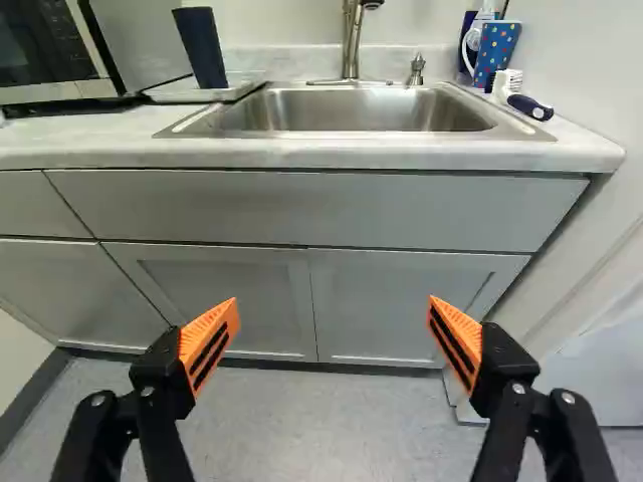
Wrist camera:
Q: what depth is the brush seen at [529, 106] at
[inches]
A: The camera is 17.5 inches from the brush seen at [529, 106].
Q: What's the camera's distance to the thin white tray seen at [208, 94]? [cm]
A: Estimated at 54.7 centimeters.
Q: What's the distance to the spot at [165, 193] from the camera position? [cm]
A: It's roughly 41.9 centimeters from the lens.
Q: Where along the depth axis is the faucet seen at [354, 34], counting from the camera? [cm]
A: Roughly 65.2 centimeters from the viewpoint.
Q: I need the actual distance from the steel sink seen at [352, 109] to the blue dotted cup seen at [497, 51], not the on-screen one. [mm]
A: Approximately 393 millimeters.
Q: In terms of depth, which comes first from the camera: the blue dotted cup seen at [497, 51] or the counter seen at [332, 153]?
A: The counter is nearer the lens.
